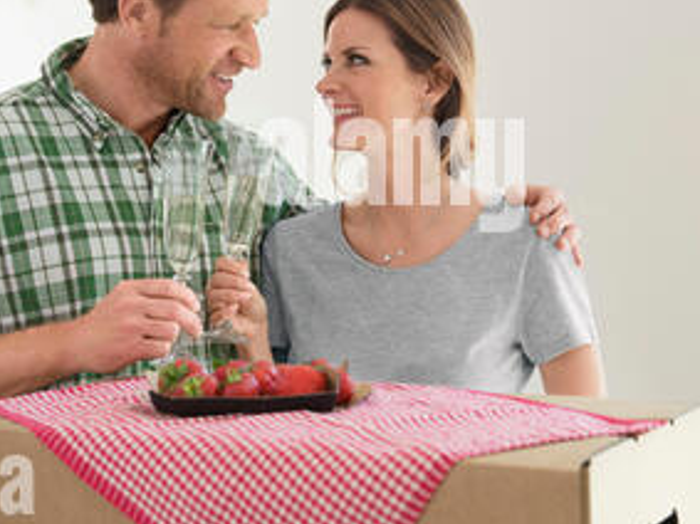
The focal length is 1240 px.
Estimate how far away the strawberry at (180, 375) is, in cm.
94.4
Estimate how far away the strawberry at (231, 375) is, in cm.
95.2
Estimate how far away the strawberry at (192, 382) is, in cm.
93.2
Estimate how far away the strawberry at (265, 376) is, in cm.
95.5
